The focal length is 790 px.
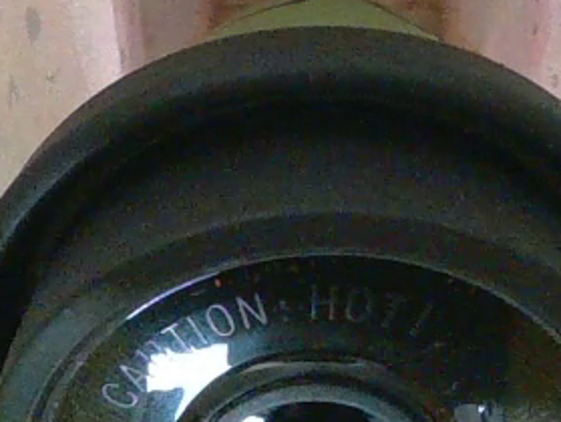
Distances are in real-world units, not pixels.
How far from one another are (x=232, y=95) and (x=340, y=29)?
14 millimetres

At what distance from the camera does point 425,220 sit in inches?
2.65

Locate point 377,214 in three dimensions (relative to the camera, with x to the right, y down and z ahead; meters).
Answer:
(0.008, 0.000, 0.067)

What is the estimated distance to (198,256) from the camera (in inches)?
2.72

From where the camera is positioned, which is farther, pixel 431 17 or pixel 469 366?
pixel 431 17

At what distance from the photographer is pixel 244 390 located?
0.07 m

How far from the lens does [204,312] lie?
2.85 inches

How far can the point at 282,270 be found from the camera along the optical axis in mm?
71

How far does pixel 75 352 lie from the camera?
74 mm

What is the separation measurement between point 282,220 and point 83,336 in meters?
0.02

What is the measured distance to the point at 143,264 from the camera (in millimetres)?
70

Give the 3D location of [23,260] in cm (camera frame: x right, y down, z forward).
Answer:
(-2.7, 0.5, 8.6)

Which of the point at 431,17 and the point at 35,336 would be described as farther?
the point at 431,17

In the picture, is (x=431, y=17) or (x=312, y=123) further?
(x=431, y=17)

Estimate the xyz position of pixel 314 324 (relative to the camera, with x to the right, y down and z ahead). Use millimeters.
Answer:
(3, 10, 73)

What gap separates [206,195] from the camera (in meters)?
0.07

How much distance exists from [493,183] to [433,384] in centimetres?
2.0

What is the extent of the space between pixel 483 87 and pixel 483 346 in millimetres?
25

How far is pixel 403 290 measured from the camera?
71mm

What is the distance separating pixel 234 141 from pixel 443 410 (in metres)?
0.03

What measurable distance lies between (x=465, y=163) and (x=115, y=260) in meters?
0.03
